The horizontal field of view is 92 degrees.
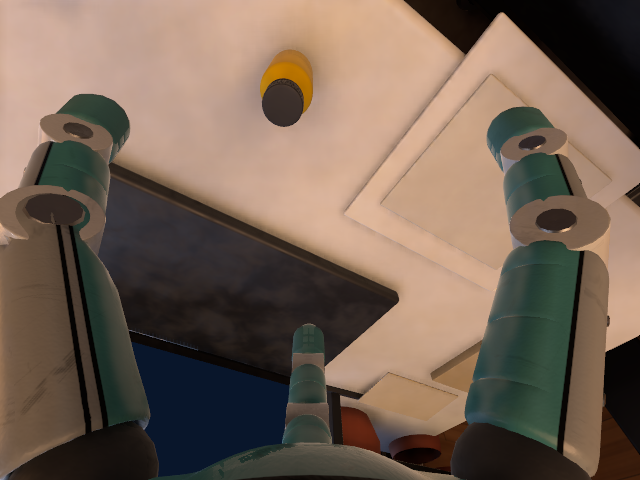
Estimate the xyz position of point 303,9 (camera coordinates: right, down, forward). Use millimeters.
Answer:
(-15, -213, 287)

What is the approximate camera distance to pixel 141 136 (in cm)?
35.5

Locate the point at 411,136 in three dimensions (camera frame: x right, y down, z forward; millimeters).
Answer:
(104, -118, 354)

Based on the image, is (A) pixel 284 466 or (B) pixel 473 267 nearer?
(A) pixel 284 466

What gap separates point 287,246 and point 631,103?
55.2cm

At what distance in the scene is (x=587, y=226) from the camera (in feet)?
0.207

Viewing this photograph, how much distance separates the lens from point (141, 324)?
1.720ft

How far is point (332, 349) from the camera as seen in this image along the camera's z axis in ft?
1.907

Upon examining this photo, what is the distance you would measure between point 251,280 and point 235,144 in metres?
0.201

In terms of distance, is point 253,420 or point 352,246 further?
point 253,420

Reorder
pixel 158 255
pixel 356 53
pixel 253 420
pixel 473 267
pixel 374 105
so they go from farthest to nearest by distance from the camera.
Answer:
pixel 253 420 → pixel 473 267 → pixel 158 255 → pixel 374 105 → pixel 356 53

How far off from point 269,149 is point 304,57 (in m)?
0.108

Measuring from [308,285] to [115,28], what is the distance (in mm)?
369

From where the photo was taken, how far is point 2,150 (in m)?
0.362

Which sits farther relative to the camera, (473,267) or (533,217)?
(473,267)

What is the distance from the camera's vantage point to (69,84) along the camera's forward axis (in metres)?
0.321

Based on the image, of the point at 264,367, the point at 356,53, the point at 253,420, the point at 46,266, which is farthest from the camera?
the point at 264,367

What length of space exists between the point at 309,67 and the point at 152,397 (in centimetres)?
50.4

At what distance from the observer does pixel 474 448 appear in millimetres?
47

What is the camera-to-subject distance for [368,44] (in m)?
0.305

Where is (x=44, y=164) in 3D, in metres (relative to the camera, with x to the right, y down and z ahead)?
(-0.065, -0.018, 0.073)

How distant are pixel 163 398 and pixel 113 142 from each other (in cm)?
50.5

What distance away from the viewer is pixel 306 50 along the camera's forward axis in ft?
1.006
